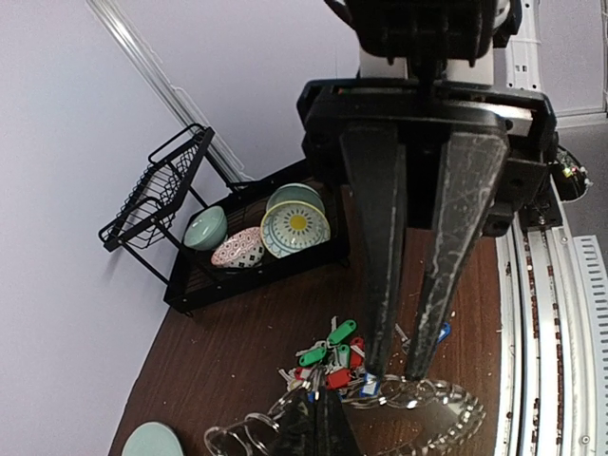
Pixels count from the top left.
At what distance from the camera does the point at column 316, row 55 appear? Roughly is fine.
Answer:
~610 mm
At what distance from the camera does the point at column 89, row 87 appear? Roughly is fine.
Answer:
~567 mm
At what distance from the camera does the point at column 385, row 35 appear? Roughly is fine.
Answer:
~66 mm
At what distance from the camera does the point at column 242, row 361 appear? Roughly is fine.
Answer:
~512 mm
